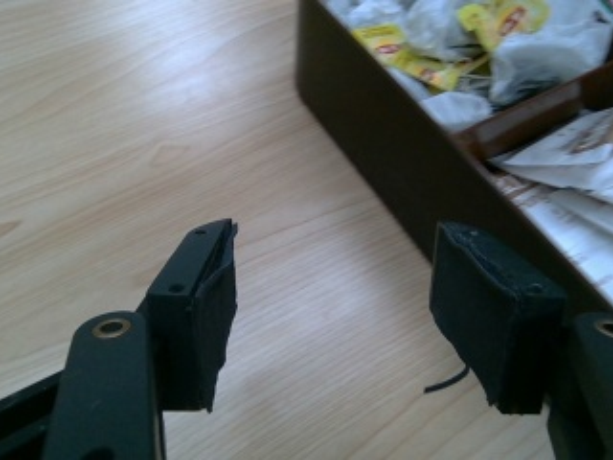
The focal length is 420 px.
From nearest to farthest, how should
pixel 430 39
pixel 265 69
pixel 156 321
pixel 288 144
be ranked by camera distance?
pixel 156 321, pixel 430 39, pixel 288 144, pixel 265 69

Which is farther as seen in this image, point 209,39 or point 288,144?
point 209,39

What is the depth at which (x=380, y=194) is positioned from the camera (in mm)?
199

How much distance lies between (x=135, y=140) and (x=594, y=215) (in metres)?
0.213

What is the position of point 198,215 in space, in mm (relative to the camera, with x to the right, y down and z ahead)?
(-50, -7, 193)

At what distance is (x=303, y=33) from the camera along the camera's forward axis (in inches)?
7.78

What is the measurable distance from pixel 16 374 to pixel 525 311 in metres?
0.175

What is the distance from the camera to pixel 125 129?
0.215 m

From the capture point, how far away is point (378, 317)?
174mm

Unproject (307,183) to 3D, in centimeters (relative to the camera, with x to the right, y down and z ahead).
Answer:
(0.0, -2.3, 20.5)

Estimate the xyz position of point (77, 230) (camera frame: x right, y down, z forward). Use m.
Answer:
(-0.103, 0.000, 0.185)

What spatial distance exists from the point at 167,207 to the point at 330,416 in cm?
11.6

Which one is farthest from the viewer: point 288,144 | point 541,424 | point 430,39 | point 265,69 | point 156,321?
point 265,69

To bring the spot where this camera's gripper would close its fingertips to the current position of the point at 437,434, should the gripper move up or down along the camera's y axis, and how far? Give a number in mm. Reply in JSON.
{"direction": "down", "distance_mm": 68}

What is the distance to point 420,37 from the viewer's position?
188 mm

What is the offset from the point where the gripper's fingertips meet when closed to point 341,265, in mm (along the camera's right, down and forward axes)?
(8, 8, 71)

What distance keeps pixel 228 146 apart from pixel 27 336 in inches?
4.81

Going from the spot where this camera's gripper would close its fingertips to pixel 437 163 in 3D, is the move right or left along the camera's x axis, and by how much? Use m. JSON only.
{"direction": "right", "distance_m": 0.040}

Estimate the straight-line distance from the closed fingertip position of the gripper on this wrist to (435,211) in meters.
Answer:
0.070

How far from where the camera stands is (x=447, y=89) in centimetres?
19.2

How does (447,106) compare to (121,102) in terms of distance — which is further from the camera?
(121,102)

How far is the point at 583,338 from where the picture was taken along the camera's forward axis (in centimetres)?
6.5

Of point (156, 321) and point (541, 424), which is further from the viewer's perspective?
point (541, 424)

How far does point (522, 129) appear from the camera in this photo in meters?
0.183

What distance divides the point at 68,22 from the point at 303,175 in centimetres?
18.5

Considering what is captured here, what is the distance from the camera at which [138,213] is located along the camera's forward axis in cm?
19.1

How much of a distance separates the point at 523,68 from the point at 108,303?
0.208 meters
